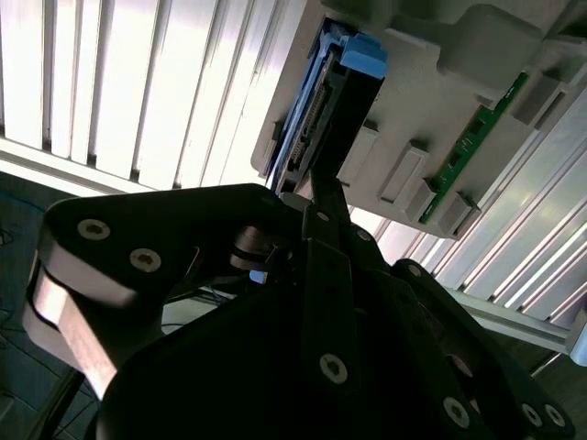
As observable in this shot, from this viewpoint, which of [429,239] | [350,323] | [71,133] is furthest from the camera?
[429,239]

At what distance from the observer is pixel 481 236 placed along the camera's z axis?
357 mm

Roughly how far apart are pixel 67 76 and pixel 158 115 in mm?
75

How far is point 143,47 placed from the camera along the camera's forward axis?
277 mm

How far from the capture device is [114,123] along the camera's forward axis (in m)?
0.310

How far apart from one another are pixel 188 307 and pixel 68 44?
122.5 cm

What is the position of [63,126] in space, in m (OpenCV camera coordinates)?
(-0.199, -0.079, 0.313)

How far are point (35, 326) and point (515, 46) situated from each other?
0.180m

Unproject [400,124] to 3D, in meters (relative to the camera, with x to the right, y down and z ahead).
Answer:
(0.087, -0.076, 0.293)

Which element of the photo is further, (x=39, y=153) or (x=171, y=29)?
(x=39, y=153)

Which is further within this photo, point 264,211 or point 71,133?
point 71,133

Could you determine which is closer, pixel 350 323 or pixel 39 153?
pixel 350 323

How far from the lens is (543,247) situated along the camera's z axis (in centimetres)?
36.2

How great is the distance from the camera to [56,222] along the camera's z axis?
0.074 meters

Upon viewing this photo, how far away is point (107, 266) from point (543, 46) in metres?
0.318

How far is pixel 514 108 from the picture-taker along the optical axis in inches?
11.10

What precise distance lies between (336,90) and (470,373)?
0.106 metres

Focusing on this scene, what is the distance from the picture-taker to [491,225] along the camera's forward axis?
350mm

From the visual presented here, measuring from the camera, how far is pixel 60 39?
27.6cm

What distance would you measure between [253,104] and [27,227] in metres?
1.448

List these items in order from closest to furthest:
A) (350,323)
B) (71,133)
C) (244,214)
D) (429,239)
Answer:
1. (350,323)
2. (244,214)
3. (71,133)
4. (429,239)

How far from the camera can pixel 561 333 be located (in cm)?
42.2

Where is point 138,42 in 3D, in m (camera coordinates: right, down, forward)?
(-0.118, -0.134, 0.275)
